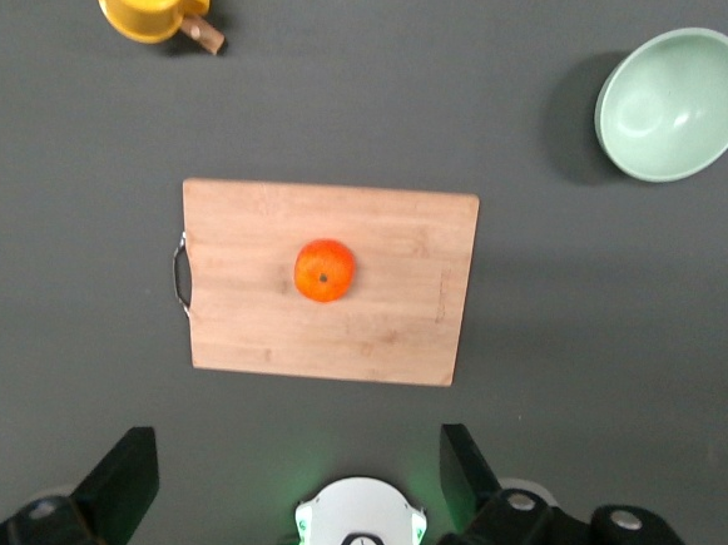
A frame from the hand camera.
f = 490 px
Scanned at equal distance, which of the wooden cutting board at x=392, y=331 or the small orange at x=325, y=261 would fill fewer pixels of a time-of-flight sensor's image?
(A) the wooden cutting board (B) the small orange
(B) the small orange
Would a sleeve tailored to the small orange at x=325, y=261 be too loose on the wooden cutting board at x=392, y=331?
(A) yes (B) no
(B) no
